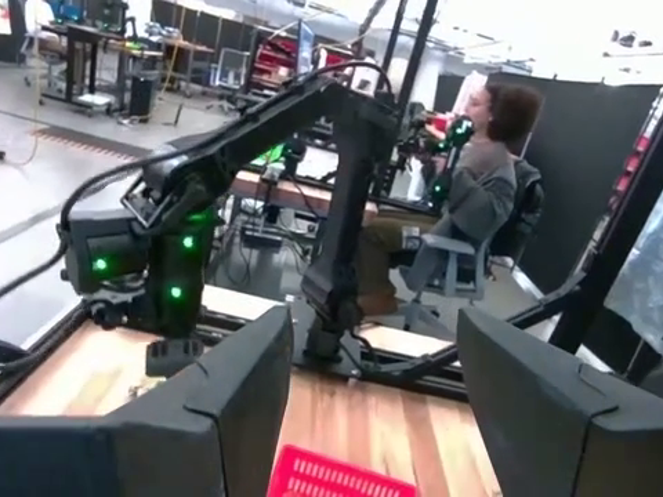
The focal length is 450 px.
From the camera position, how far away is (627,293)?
8.278ft

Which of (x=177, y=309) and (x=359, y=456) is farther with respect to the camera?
(x=359, y=456)

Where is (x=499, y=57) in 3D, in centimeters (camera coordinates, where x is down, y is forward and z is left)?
(-204.4, 473.4, -179.6)

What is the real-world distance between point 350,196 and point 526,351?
529mm

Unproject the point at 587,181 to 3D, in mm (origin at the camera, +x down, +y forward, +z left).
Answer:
(-493, 3241, -1889)

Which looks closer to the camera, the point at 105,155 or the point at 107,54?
the point at 105,155

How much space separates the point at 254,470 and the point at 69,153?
4806mm

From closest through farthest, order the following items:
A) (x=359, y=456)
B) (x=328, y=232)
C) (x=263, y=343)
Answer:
(x=263, y=343), (x=359, y=456), (x=328, y=232)

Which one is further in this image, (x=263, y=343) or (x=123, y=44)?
(x=123, y=44)

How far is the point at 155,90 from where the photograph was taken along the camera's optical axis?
5.556 meters

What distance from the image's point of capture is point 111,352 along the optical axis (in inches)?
25.00

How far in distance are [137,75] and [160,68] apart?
0.288m

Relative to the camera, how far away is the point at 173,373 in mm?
452

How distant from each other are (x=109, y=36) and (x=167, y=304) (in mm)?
5798

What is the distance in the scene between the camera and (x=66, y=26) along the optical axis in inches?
203.48

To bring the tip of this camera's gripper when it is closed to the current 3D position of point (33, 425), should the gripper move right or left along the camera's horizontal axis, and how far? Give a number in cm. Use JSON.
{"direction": "left", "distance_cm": 3.6}

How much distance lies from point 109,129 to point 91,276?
5461 millimetres

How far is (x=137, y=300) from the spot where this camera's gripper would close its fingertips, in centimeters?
42.2

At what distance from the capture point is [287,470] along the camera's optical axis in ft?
1.589

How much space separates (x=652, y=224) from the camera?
2.470m

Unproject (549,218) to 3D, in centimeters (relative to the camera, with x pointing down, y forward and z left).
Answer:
(-23.9, 356.4, -175.7)

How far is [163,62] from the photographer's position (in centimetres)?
538.4

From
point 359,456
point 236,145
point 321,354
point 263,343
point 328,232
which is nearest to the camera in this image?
point 263,343

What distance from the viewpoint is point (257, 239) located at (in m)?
2.752

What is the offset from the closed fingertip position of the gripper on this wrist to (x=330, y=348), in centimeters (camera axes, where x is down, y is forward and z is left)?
(13.8, 59.4, 1.3)

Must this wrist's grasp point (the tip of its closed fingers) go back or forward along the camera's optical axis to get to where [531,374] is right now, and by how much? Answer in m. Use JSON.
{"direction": "back", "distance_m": 0.037}

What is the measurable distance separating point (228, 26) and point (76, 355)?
17.319 feet
